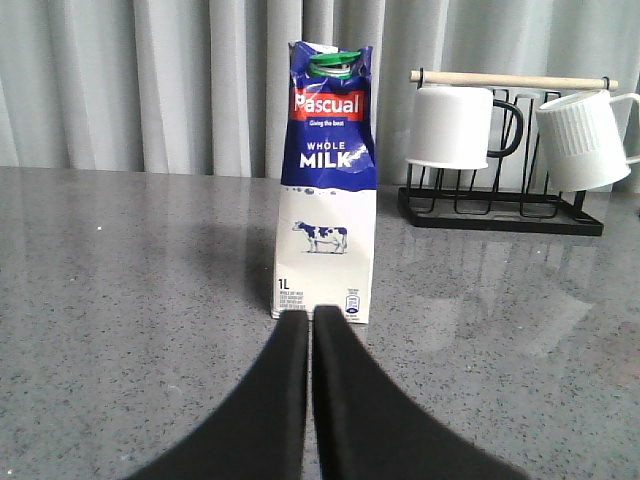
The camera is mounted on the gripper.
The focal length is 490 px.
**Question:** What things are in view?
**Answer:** A milk carton, two white mugs, a black rack with a wooden rod, a speckled counter, a pale curtain and part of a dark gripper are in view.

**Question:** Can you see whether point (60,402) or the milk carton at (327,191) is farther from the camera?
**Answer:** the milk carton at (327,191)

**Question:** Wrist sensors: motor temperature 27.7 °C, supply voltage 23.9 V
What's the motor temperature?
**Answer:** The motor temperature is 27.7 °C.

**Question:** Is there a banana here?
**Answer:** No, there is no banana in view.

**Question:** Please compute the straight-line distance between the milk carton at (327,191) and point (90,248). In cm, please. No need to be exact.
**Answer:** 27cm

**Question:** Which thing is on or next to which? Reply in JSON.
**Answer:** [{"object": "milk carton", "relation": "on", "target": "counter"}, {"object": "black rack", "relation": "on", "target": "counter"}, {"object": "white mugs", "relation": "on", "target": "black rack"}, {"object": "milk carton", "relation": "next to", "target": "black rack"}]

